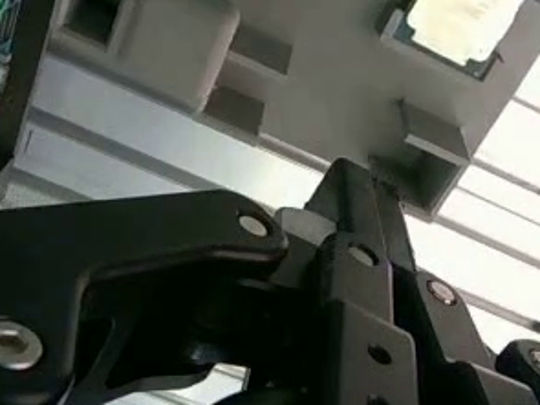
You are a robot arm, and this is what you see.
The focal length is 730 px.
Input: The spot at pixel x=33, y=325 vs the spot at pixel x=0, y=180: is the first one nearer the camera? (yes/no)
Output: Yes.
Input: So how far away from us is the spot at pixel x=315, y=393 in this picture? No need to be exact. Write numbers in words.
Output: Eighty-four millimetres.
Input: So how far away from us is the spot at pixel x=405, y=164 in this picture? No need to be exact. Write numbers in words.
Output: Three hundred seventy-eight millimetres.
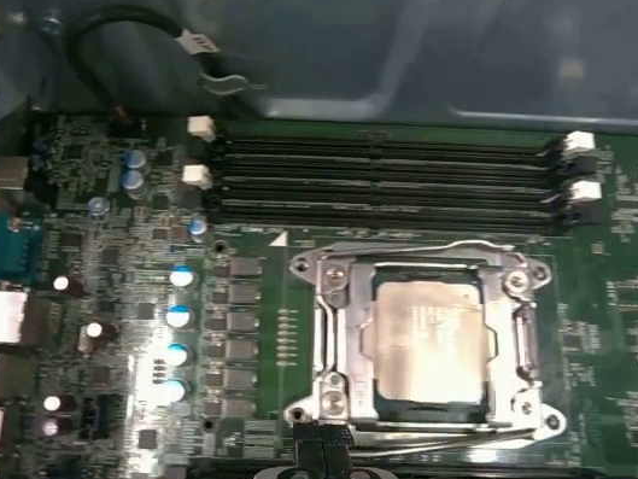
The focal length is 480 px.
Input: The spot at pixel x=449, y=192 vs the spot at pixel x=525, y=477: is the first one nearer the camera? (yes/no)
Output: No.
Input: So how far away from us is the spot at pixel x=467, y=321 in this picture? No need to be exact. Write numbers in words.
Output: One hundred seventy-nine millimetres.
Input: So how far away from us is the spot at pixel x=511, y=58 in this picture? No need to be exact. Write numbers in words.
Output: One hundred seventy-one millimetres.
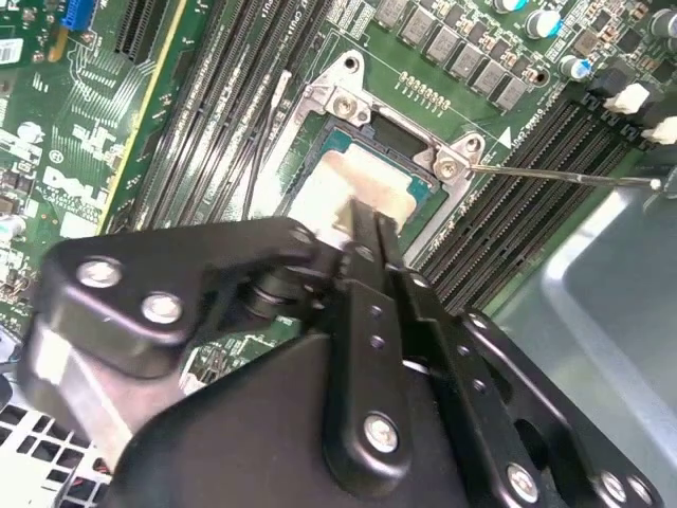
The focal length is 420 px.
Input: The spot at pixel x=632, y=488 vs the spot at pixel x=515, y=261: is the first one nearer the camera? (yes/no)
Output: Yes.
Input: So how far away from us is the spot at pixel x=278, y=276 in this picture? No need to be exact. Write numbers in words.
Output: One hundred five millimetres.
Input: So how far away from us is the spot at pixel x=35, y=92 in this picture? No need to be exact. Write numbers in words.
Output: One hundred fifty-three millimetres.
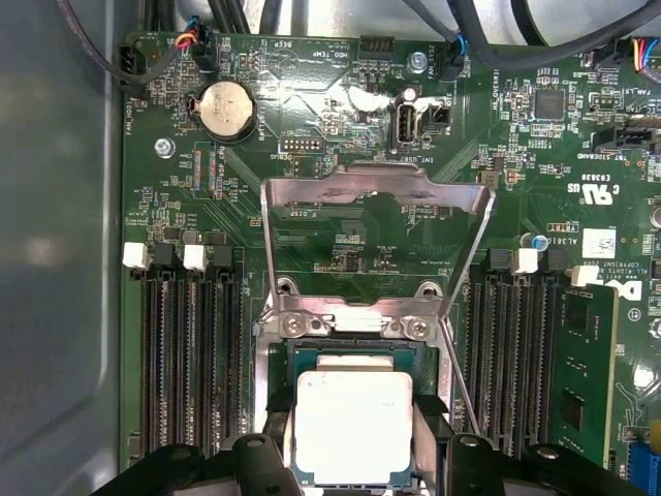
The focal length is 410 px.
Input: The spot at pixel x=90, y=364 vs the spot at pixel x=506, y=19: is the first one nearer the camera? (yes/no)
Output: Yes.
Input: So how far away from us is the spot at pixel x=232, y=375 in this picture? No need to be exact. Write numbers in words.
Output: One hundred fifty-eight millimetres.
Input: So how far away from us is the spot at pixel x=353, y=211 in this picture? No need to be exact. Write numbers in words.
Output: One hundred fifty-eight millimetres.
